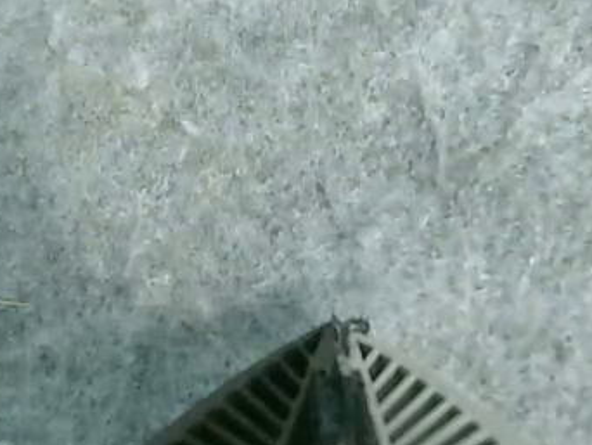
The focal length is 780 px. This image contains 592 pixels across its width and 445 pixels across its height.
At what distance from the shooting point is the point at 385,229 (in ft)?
0.442

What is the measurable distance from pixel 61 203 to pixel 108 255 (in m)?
0.014

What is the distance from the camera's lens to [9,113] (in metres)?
0.155

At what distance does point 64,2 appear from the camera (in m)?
0.156

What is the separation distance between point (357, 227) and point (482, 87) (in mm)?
33

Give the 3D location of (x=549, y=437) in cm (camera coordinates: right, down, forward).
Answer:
(4.1, 3.5, 12.4)

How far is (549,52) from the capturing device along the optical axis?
133mm

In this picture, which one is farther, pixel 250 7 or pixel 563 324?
pixel 250 7

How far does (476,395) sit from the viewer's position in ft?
0.416

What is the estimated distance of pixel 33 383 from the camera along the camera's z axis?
0.479ft

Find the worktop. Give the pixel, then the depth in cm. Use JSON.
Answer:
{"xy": [328, 23], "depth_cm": 14.3}

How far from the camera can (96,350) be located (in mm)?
144

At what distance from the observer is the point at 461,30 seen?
13.7cm

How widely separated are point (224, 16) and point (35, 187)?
48mm

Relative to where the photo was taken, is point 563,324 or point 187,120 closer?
point 563,324

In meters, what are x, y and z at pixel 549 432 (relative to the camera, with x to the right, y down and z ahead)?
(0.041, 0.034, 0.124)

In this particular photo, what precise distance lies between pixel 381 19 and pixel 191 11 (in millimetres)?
36
